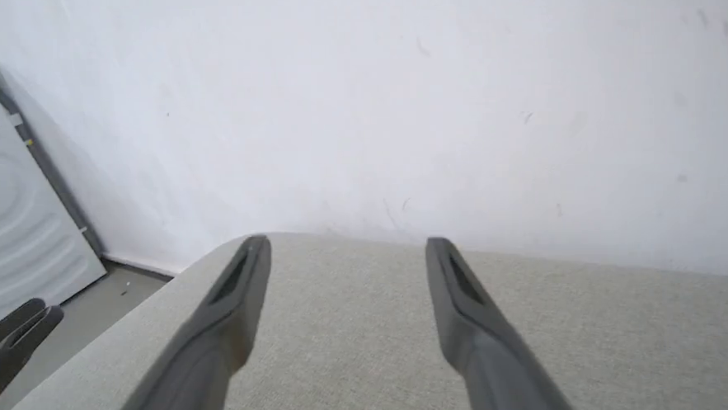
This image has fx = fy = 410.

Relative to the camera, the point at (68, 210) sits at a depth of 138.3 centimetres.
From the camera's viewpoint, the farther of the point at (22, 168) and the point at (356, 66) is the point at (22, 168).
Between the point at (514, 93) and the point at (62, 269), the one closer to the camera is the point at (514, 93).
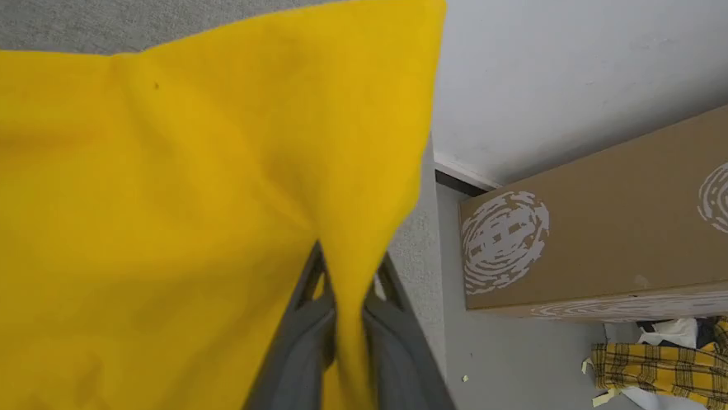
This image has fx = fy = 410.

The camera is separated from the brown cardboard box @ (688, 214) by 54.5 centimetres.
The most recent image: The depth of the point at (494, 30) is 54.6 centimetres.
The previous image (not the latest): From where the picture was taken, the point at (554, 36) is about 44.0 centimetres away.
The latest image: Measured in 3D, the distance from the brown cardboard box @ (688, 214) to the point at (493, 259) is 33.0 centimetres.
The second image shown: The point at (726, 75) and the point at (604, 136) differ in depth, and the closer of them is the point at (726, 75).
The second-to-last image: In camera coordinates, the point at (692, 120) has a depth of 41.8 centimetres.
